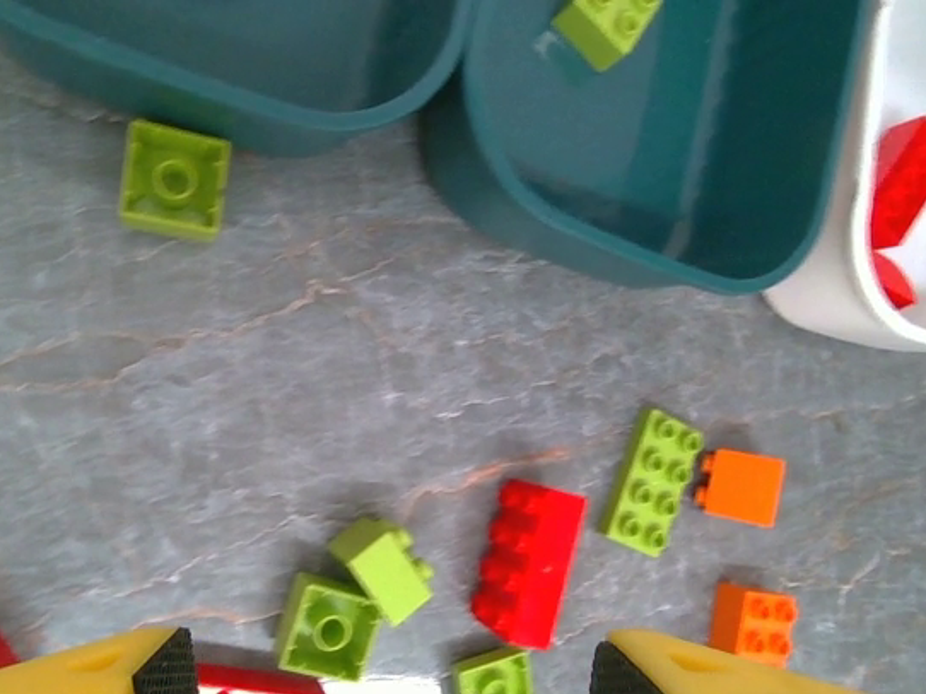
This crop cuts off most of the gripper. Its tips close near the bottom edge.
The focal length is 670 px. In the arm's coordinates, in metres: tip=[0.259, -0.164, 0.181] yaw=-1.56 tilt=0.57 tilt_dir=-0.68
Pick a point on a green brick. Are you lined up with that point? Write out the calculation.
Green brick: at (656, 474)
Spot straight below the gripper: (224, 497)
Error right in the picture ≈ 0.195 m
Error up in the picture ≈ -0.001 m
Picture right, in the arm's axes = (cos(yaw), sin(yaw)) = (cos(-1.56), sin(-1.56)) = (0.011, -1.000)
Picture up, in the arm's axes = (-sin(yaw), cos(yaw)) = (1.000, 0.011)
Move = error right × picture right + error up × picture up = 0.195 × (0.011, -1.000) + (-0.001) × (1.000, 0.011) = (0.001, -0.195) m
Goal = tip + move = (0.259, -0.164) + (0.001, -0.195) = (0.260, -0.359) m
Length of the move = √(0.001² + (-0.195)²) = 0.195 m
Lined up (within 0.02 m)? 0.195 ≥ 0.02, so no
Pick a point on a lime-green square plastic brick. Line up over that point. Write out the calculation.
Lime-green square plastic brick: at (175, 170)
Spot straight below the gripper: (224, 497)
Error right in the picture ≈ -0.017 m
Error up in the picture ≈ 0.115 m
Picture right, in the arm's axes = (cos(yaw), sin(yaw)) = (cos(-1.56), sin(-1.56)) = (0.011, -1.000)
Picture up, in the arm's axes = (-sin(yaw), cos(yaw)) = (1.000, 0.011)
Move = error right × picture right + error up × picture up = -0.017 × (0.011, -1.000) + 0.115 × (1.000, 0.011) = (0.115, 0.018) m
Goal = tip + move = (0.259, -0.164) + (0.115, 0.018) = (0.374, -0.146) m
Length of the move = √(0.115² + 0.018²) = 0.116 m
Lined up to begin with (within 0.02 m)? 0.116 ≥ 0.02, so no
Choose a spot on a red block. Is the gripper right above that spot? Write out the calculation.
Red block: at (539, 520)
Spot straight below the gripper: (224, 497)
Error right in the picture ≈ 0.118 m
Error up in the picture ≈ -0.013 m
Picture right, in the arm's axes = (cos(yaw), sin(yaw)) = (cos(-1.56), sin(-1.56)) = (0.011, -1.000)
Picture up, in the arm's axes = (-sin(yaw), cos(yaw)) = (1.000, 0.011)
Move = error right × picture right + error up × picture up = 0.118 × (0.011, -1.000) + (-0.013) × (1.000, 0.011) = (-0.012, -0.118) m
Goal = tip + move = (0.259, -0.164) + (-0.012, -0.118) = (0.247, -0.282) m
Length of the move = √((-0.012)² + (-0.118)²) = 0.119 m
Lined up (within 0.02 m)? 0.119 ≥ 0.02, so no
